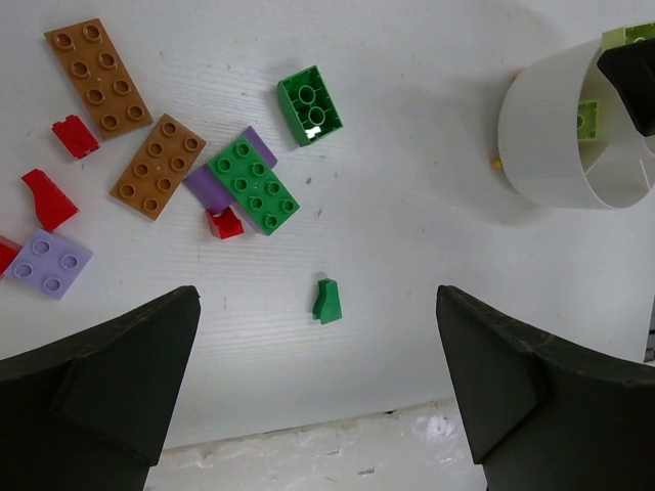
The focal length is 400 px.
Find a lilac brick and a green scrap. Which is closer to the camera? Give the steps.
Lilac brick: at (51, 261), depth ~ 22.9 cm
Green scrap: at (325, 309), depth ~ 32.1 cm
Depths: 22.9 < 32.1
Closer to the camera: lilac brick
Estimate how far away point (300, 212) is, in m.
0.316
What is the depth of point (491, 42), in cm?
38.3
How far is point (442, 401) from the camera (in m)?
0.412
